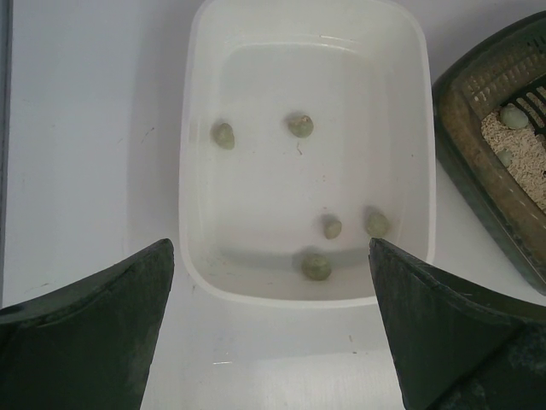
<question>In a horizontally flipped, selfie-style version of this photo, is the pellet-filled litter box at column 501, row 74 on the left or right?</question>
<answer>left</answer>
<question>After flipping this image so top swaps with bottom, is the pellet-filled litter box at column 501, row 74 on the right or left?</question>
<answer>right</answer>
